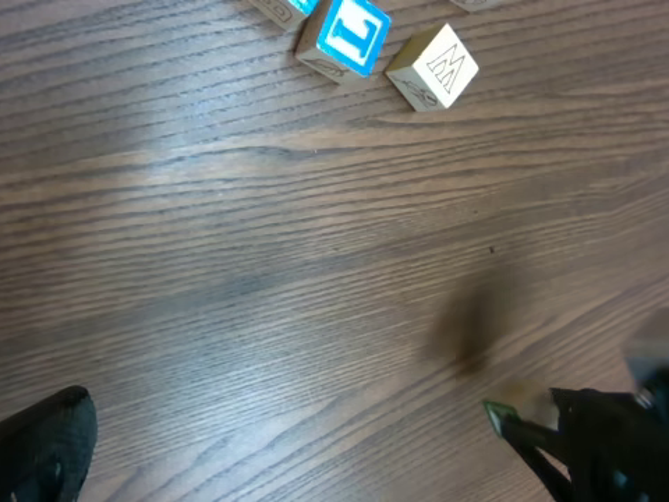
[INFO] the spot at (0,258) vs the spot at (289,435) nearer: spot at (0,258)
[INFO] Euclidean distance the spot at (289,435) to the spot at (163,326) (millimetres): 106
[INFO] the spot at (646,258) distance to camera (millimetres): 381
[INFO] the spot at (480,201) camera depth (millimetres): 295
